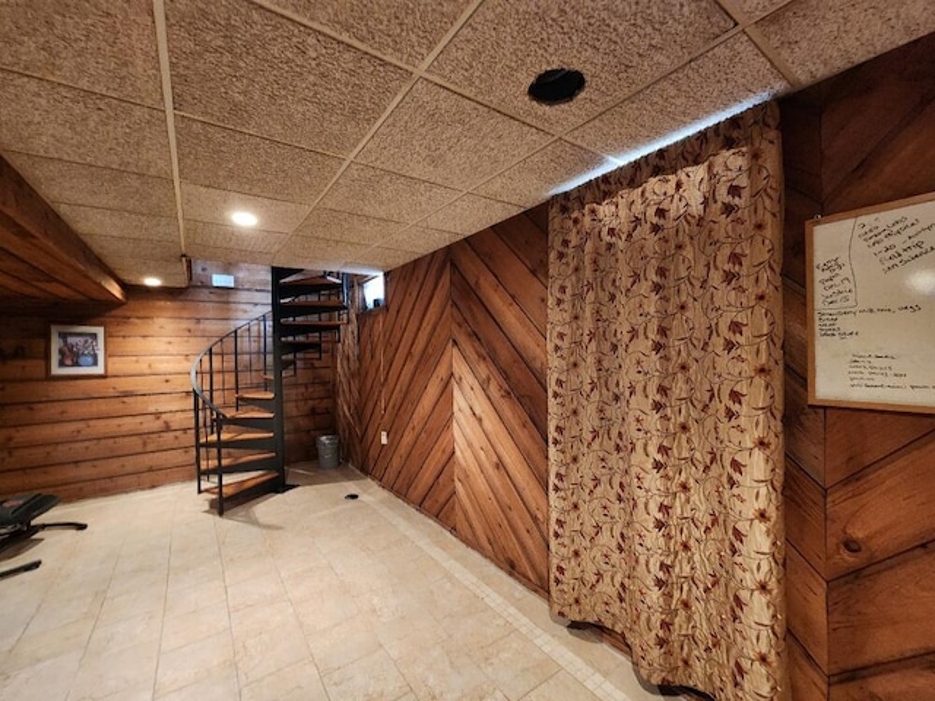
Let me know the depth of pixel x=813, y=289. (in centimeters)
144.1 centimeters
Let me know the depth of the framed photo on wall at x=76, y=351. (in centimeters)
348.0 centimeters
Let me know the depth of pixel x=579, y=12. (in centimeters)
117.6 centimeters
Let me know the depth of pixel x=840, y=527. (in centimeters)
141.9 centimeters
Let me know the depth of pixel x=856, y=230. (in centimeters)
137.5 centimeters
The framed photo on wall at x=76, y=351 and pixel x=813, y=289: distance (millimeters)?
4724 millimeters
